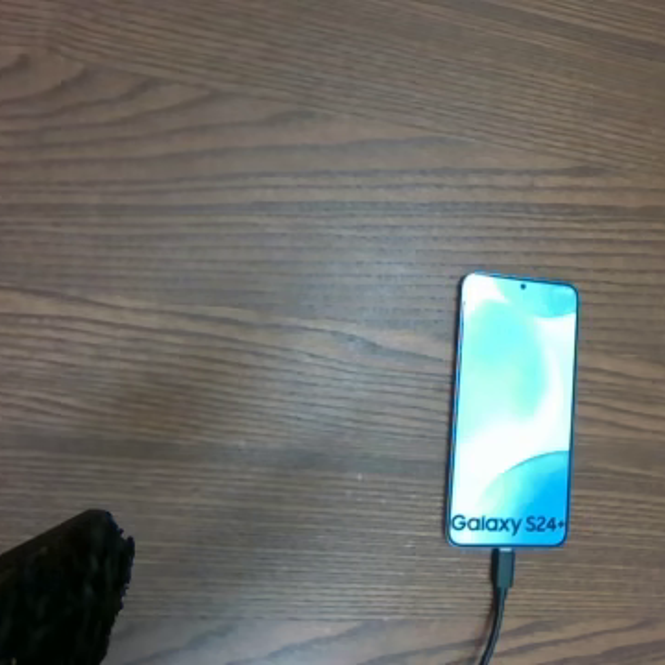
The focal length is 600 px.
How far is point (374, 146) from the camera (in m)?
0.350
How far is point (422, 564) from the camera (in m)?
0.340
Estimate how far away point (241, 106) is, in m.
0.332
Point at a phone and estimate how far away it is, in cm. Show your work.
Pixel: (508, 501)
Edge pixels: (505, 546), (520, 277)
Size in the image = √((520 − 505)² + (546 − 277)²) = 269 px
True size ≈ 15.7 cm
Depth = focal length × true size / size in the image = 600 × 15.7 / 269 = 35.0 cm
